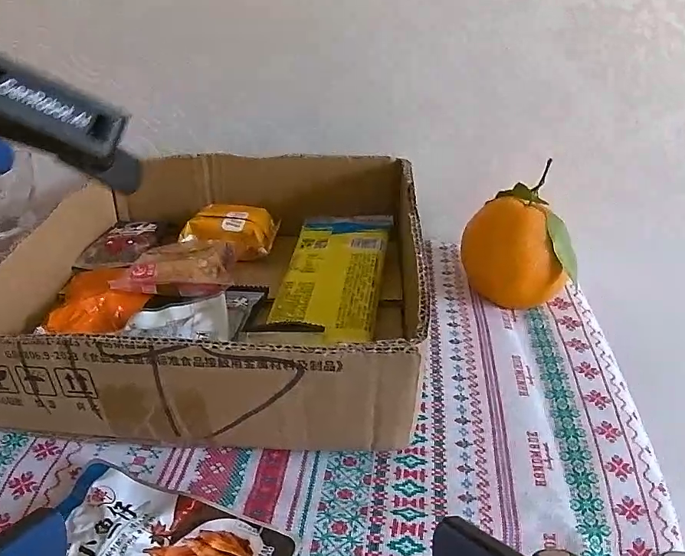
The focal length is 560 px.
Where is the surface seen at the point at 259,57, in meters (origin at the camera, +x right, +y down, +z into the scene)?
(-0.061, -0.181, 0.435)

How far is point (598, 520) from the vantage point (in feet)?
0.790

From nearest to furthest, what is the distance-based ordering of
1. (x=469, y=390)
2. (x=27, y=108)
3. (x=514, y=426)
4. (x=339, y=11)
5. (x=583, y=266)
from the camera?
(x=27, y=108)
(x=514, y=426)
(x=469, y=390)
(x=339, y=11)
(x=583, y=266)

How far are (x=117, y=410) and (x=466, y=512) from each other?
17.6 centimetres

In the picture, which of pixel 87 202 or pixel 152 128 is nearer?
pixel 87 202

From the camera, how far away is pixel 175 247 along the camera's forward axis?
1.238 ft

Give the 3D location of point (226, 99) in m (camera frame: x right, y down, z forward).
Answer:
(-0.091, -0.150, 0.453)

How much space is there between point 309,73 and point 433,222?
16.3 centimetres

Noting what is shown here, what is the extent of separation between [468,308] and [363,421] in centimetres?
18.2

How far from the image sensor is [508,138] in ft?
1.488

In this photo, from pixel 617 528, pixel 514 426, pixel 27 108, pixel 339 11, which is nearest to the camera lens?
pixel 27 108

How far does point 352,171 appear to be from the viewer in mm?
455

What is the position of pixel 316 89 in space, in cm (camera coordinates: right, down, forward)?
(-1.7, -15.4, 44.6)

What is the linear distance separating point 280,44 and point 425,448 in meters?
0.324

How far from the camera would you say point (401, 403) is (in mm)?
247

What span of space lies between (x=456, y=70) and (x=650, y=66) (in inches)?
6.76

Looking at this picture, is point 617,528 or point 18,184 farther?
point 18,184

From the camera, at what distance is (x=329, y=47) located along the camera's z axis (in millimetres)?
430

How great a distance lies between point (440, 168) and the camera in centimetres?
47.0

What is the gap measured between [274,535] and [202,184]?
312 mm

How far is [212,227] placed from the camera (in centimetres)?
41.4

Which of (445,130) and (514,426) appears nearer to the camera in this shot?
(514,426)

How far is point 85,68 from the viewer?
1.443 feet
